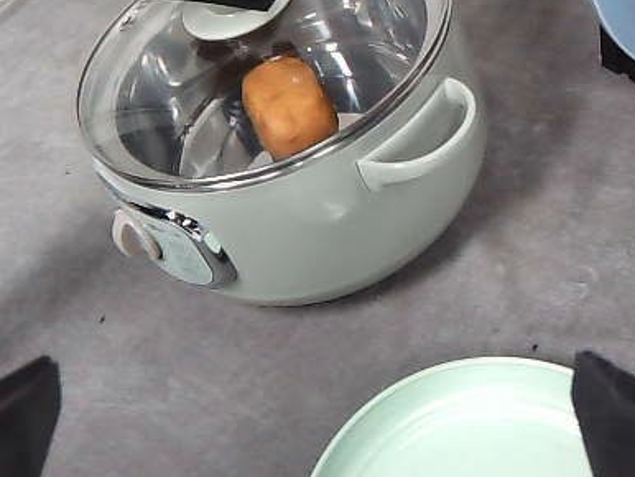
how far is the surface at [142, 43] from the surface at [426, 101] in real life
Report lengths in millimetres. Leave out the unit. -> 215
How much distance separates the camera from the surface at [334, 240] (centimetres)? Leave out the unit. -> 41.0
